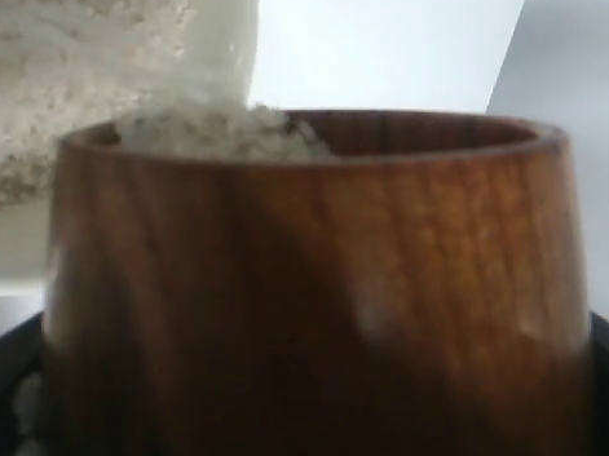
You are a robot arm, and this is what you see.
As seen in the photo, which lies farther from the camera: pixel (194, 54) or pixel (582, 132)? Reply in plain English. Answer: From the camera's viewpoint, the farther of pixel (194, 54) and pixel (582, 132) is pixel (582, 132).
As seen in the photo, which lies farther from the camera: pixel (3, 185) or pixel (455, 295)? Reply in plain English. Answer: From the camera's viewpoint, the farther of pixel (3, 185) and pixel (455, 295) is pixel (3, 185).
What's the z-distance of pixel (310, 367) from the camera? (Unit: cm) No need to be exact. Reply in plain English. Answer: The distance between the lens and pixel (310, 367) is 7cm.
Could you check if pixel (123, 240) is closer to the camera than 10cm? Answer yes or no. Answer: yes
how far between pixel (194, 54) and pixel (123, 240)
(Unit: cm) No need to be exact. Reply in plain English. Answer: The direct distance between pixel (194, 54) and pixel (123, 240) works out to 12cm.
